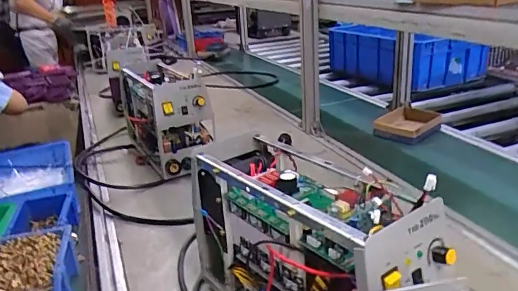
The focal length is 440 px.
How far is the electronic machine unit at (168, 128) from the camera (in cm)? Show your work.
Opposite edges: (163, 63), (163, 178)
Physical span ≈ 32.4 cm
Span in pixels = 178 − 63 = 115 px
Distance from the camera = focal length × physical span ÷ span in pixels = 440 × 32.4 ÷ 115 = 124.0 cm
